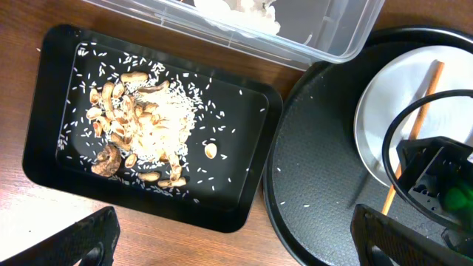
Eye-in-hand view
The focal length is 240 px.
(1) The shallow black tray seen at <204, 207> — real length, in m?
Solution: 0.274 m
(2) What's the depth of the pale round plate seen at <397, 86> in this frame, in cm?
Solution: 30.8 cm
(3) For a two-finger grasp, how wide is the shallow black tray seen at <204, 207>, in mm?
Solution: 195 mm
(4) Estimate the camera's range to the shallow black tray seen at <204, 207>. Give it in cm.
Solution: 33.1 cm
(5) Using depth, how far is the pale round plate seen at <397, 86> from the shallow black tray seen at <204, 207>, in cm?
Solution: 30.2 cm
